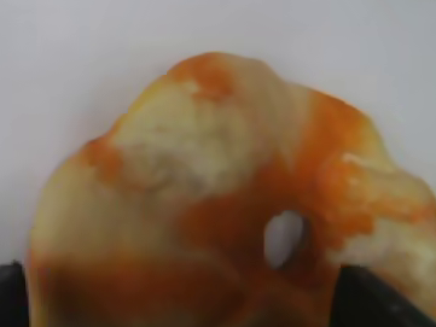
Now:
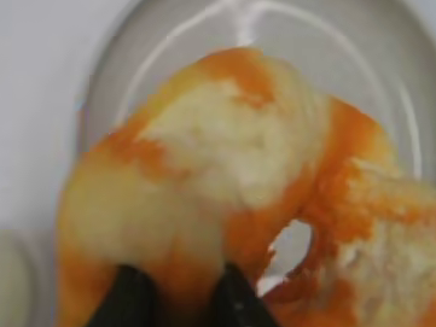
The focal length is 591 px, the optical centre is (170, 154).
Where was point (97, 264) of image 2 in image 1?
moved
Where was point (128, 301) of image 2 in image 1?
on the gripper
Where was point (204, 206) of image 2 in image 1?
moved
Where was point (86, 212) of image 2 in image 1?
moved
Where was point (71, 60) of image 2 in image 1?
out of view
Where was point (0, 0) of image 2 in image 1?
out of view
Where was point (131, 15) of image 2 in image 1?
out of view
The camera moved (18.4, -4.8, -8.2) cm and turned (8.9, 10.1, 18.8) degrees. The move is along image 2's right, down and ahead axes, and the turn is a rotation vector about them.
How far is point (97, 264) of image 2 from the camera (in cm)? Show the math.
Same point in image 1: it moved, so can't triangulate
Depth ≈ 11.6 cm
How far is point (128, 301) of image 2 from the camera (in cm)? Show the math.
Same point in image 1: it moves with the camera, so can't triangulate
Depth ≈ 10.0 cm
